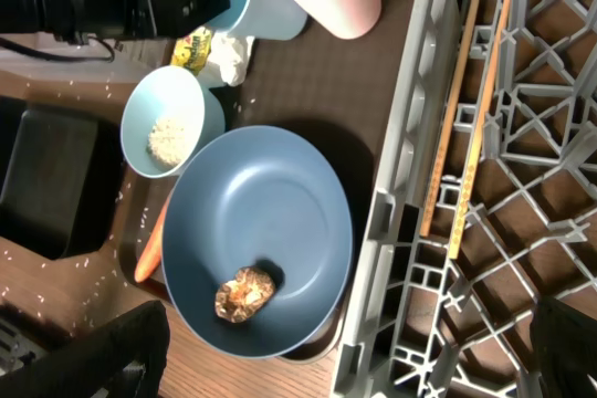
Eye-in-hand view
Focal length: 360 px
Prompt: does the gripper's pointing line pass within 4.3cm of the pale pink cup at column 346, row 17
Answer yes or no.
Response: No.

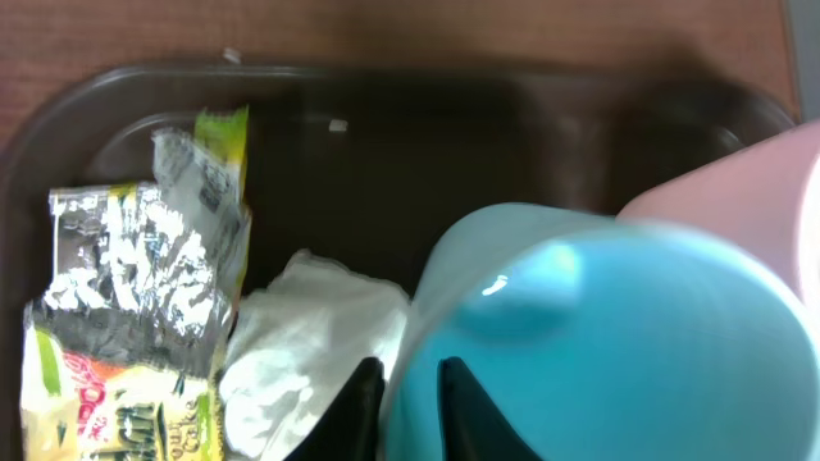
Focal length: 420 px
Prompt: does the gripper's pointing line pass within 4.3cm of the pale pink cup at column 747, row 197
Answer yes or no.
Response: No.

